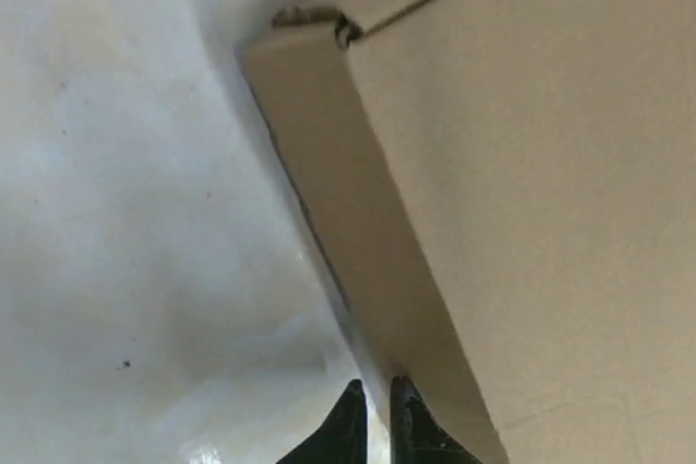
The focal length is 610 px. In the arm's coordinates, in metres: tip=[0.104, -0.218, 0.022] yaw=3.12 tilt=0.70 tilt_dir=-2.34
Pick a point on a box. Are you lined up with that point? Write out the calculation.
Box: at (538, 130)
Going straight down, the gripper lands at: (361, 374)
Gap right in the image ≈ 0.022 m
Gap up in the image ≈ 0.062 m
Image right, in the arm's axes = (cos(yaw), sin(yaw)) = (cos(3.12), sin(3.12)) = (-1.000, 0.022)
Image up, in the arm's axes = (-sin(yaw), cos(yaw)) = (-0.022, -1.000)
Move = gap right * image right + gap up * image up = 0.022 * (-1.000, 0.022) + 0.062 * (-0.022, -1.000) = (-0.023, -0.062) m
Target = tip + move = (0.104, -0.218) + (-0.023, -0.062) = (0.081, -0.280) m
Distance to move = sqrt((-0.023)^2 + (-0.062)^2) = 0.066 m
Lined up (within 0.02 m)? 0.066 >= 0.02, so no
